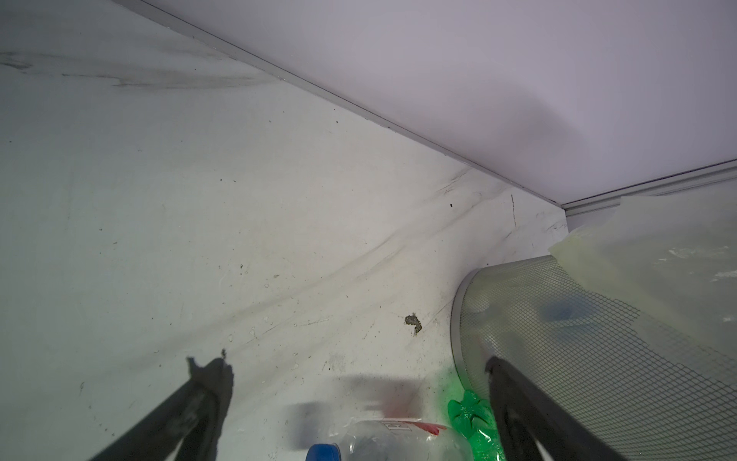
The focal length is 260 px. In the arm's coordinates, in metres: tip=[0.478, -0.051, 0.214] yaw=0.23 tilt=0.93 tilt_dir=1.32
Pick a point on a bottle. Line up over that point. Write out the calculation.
Bottle: pixel (431, 439)
Spot straight below the gripper: (257, 341)
Offset right in the image ≈ 0.172 m
Offset up in the image ≈ -0.092 m
Image right, in the arm's axes = (cos(yaw), sin(yaw)) = (cos(0.23), sin(0.23)) = (0.974, 0.228)
Image up, in the arm's axes = (-sin(yaw), cos(yaw)) = (-0.228, 0.974)
Move = offset right · image right + offset up · image up = 0.172 · (0.974, 0.228) + (-0.092) · (-0.228, 0.974) = (0.189, -0.050) m
Goal = tip + move = (0.478, -0.051) + (0.189, -0.050) = (0.667, -0.101) m
Length of the move = √(0.189² + (-0.050)²) = 0.196 m
Lined up before moving (within 0.02 m)? 0.196 ≥ 0.02, so no
